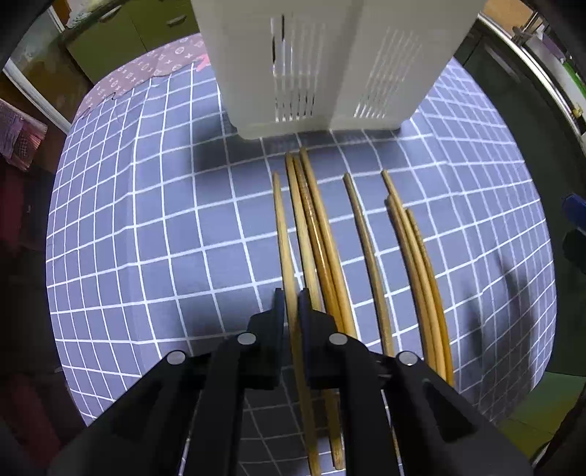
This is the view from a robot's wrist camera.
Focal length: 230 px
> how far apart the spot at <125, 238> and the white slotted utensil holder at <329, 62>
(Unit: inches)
7.0 inches
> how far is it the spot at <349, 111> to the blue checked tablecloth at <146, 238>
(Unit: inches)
6.5 inches
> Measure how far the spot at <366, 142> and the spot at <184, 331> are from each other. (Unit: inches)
7.3 inches
